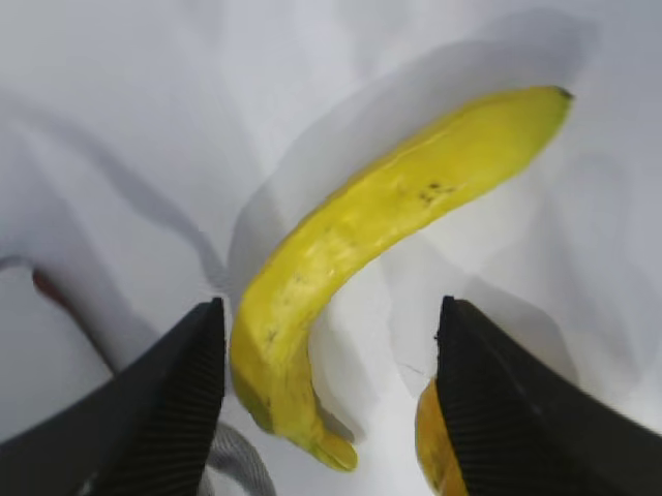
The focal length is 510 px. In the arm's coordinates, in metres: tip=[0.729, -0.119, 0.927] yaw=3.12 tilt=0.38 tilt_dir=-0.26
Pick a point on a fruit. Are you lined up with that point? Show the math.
Fruit: pixel (430, 443)
Spot straight below the gripper: (398, 233)
Gap right in the image ≈ 0.020 m
Gap up in the image ≈ -0.076 m
Image right, in the arm's axes = (cos(yaw), sin(yaw)) = (cos(3.12), sin(3.12)) = (-1.000, 0.022)
Image up, in the arm's axes = (-sin(yaw), cos(yaw)) = (-0.022, -1.000)
Move = gap right × image right + gap up × image up = 0.020 × (-1.000, 0.022) + (-0.076) × (-0.022, -1.000) = (-0.018, 0.076) m
Target = tip + move = (0.729, -0.119) + (-0.018, 0.076) = (0.711, -0.043) m
Distance to move = √((-0.018)² + 0.076²) = 0.078 m
Lined up (within 0.02 m)? 0.078 ≥ 0.02, so no
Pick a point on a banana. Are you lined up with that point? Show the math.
Banana: pixel (384, 218)
Spot straight below the gripper: (398, 233)
Gap right in the image ≈ -0.005 m
Gap up in the image ≈ 0.006 m
Image right, in the arm's axes = (cos(yaw), sin(yaw)) = (cos(3.12), sin(3.12)) = (-1.000, 0.022)
Image up, in the arm's axes = (-sin(yaw), cos(yaw)) = (-0.022, -1.000)
Move = gap right × image right + gap up × image up = -0.005 × (-1.000, 0.022) + 0.006 × (-0.022, -1.000) = (0.005, -0.006) m
Target = tip + move = (0.729, -0.119) + (0.005, -0.006) = (0.734, -0.125) m
Distance to move = √(0.005² + (-0.006)²) = 0.008 m
Lined up (within 0.02 m)? 0.008 < 0.02, so yes
